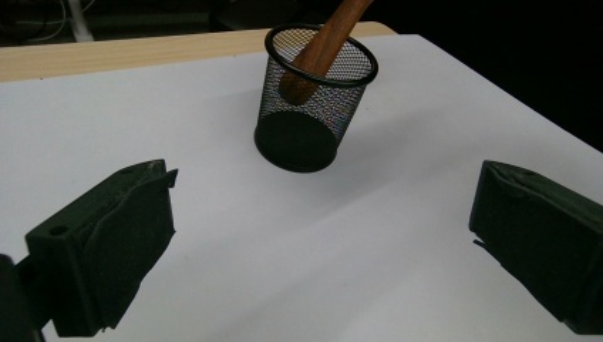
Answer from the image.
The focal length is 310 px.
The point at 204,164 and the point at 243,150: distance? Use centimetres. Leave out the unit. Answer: 4.0
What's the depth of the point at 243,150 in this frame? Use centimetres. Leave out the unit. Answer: 28.6
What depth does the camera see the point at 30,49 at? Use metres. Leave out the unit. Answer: 0.343
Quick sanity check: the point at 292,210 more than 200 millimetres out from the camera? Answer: yes
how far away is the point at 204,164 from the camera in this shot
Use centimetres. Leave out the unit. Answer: 26.4
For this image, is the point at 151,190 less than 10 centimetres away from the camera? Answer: yes
